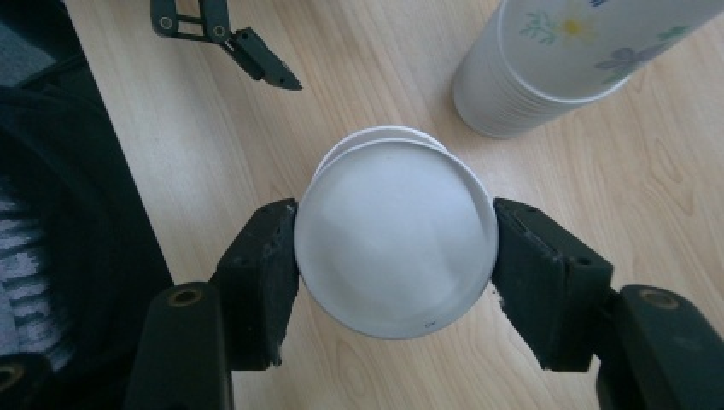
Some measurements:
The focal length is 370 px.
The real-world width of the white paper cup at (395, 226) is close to 5 cm.
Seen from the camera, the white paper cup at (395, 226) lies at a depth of 9 cm.
